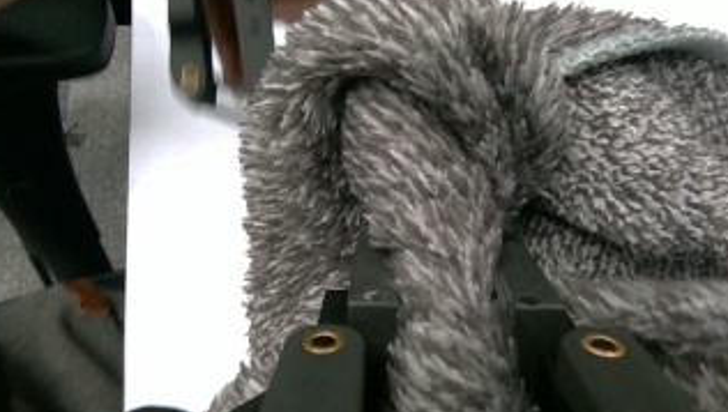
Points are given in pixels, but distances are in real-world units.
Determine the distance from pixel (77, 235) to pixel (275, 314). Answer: Around 0.455 m, point to point.
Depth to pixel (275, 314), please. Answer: Maybe 0.094 m.
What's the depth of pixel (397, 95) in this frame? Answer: The camera is 0.085 m from pixel (397, 95).
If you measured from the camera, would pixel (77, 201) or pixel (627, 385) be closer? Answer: The nearer one is pixel (627, 385).
